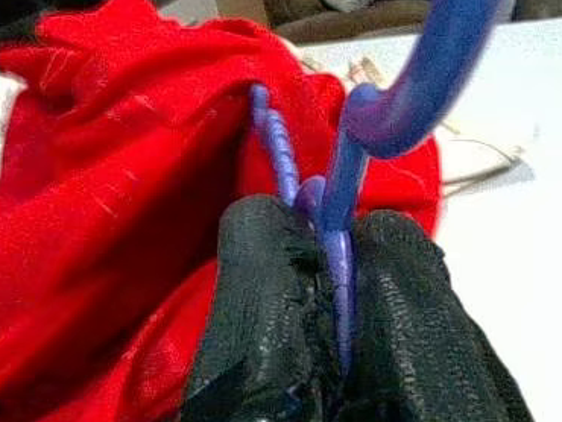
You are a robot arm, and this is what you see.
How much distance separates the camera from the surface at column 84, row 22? 379mm.
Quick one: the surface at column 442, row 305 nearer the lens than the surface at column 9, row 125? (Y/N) Y.
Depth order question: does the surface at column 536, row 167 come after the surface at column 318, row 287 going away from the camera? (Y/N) Y.
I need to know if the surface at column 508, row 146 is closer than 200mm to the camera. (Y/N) N.
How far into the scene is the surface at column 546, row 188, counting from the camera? 373mm.
